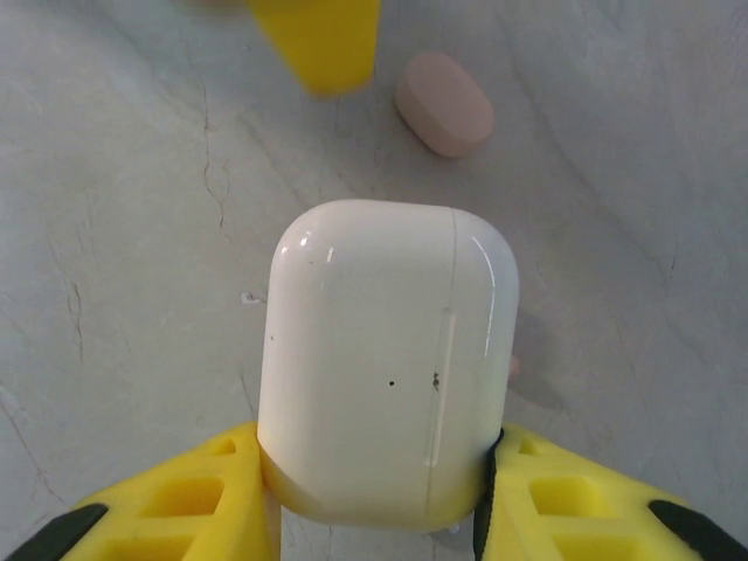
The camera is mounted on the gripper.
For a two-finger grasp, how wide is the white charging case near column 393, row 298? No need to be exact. Maybe 4 centimetres.
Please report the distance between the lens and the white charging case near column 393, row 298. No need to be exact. Roughly 7 centimetres from the viewpoint.
